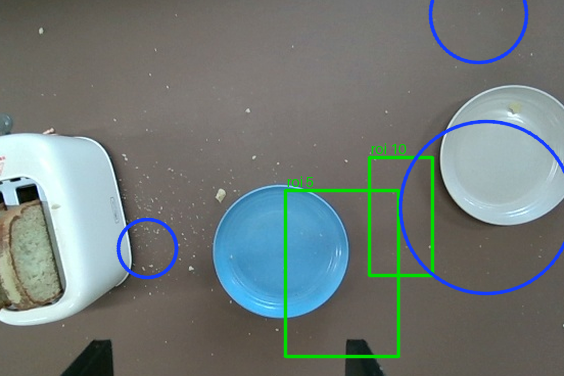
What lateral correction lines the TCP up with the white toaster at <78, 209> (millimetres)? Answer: left by 197
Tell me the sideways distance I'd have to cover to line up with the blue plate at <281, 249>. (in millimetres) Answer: right by 48
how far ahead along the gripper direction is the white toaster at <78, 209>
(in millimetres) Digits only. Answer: 298
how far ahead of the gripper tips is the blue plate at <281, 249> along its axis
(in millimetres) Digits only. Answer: 427
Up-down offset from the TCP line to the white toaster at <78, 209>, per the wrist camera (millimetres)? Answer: up by 23
